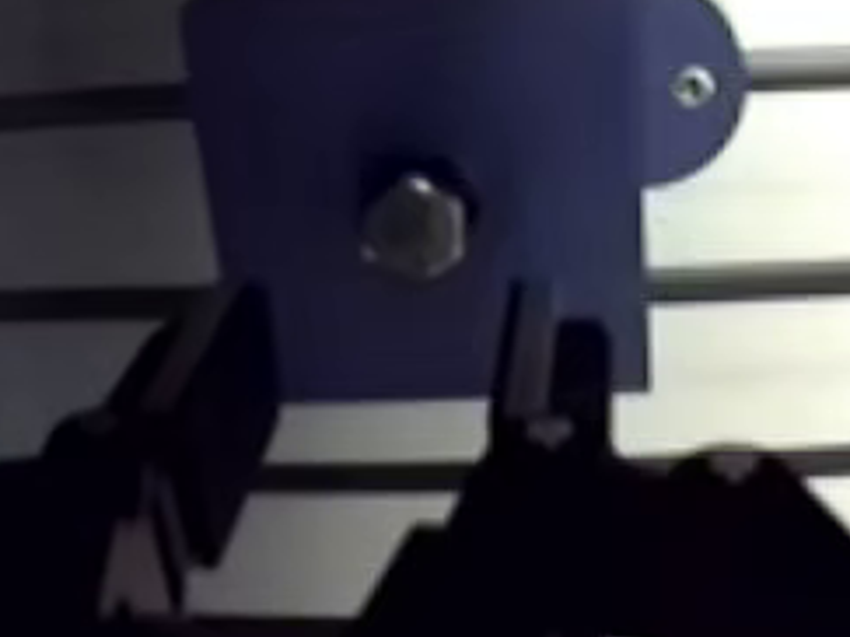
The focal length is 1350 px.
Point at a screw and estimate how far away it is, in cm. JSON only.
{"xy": [414, 222], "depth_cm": 21.3}
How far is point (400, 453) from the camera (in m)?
0.322
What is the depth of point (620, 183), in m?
0.221
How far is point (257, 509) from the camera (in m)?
0.330
